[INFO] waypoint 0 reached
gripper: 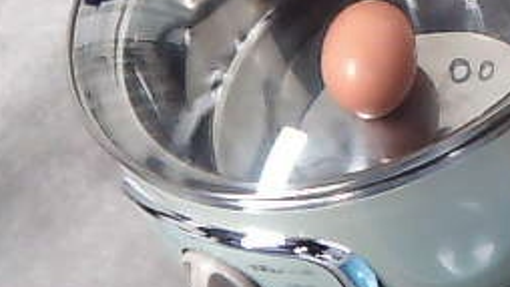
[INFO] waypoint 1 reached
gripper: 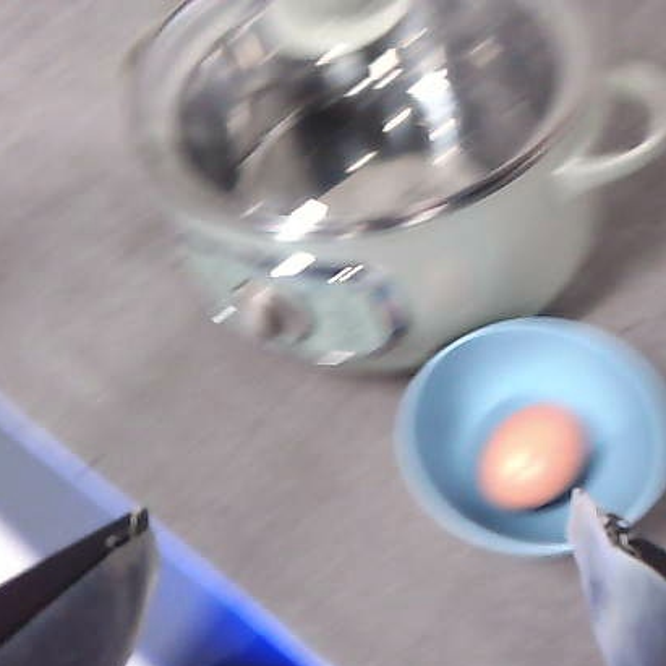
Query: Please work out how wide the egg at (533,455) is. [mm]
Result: 60
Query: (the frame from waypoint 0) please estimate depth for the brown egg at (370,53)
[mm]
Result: 383
